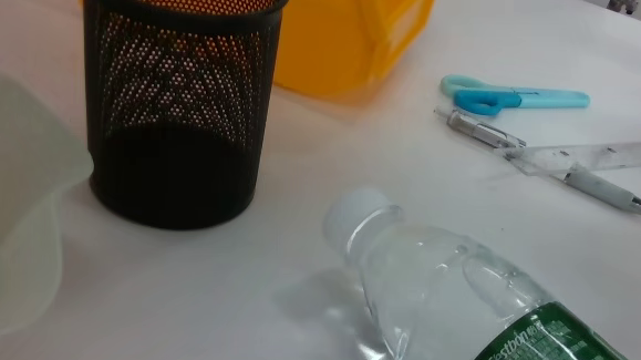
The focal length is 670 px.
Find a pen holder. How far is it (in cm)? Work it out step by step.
Pixel: (181, 51)
Edges: (86, 104), (268, 104)
Span in the image = 268 - 86 = 182 px
Real span ≈ 7.5 cm
Depth = focal length · real span / span in the image = 670 · 7.5 / 182 = 27.6 cm
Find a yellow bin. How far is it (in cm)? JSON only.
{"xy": [348, 30], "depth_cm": 38.5}
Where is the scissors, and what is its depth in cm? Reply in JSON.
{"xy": [476, 96], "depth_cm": 46.8}
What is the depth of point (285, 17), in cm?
39.7
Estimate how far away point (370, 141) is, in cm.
40.8
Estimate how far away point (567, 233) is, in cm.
37.9
